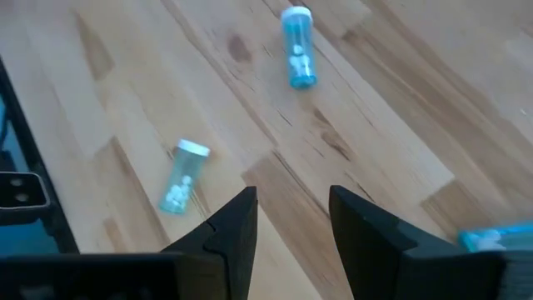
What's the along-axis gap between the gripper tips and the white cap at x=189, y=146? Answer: 4.6 inches
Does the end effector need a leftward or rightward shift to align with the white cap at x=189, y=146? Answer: left
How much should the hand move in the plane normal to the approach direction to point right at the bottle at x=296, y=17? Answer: right: 0.4 inches, up: 3.1 inches
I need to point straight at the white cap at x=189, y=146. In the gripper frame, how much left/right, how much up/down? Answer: left: 3.2 inches, down: 0.8 inches
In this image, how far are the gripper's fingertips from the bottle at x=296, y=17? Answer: 6.7 inches
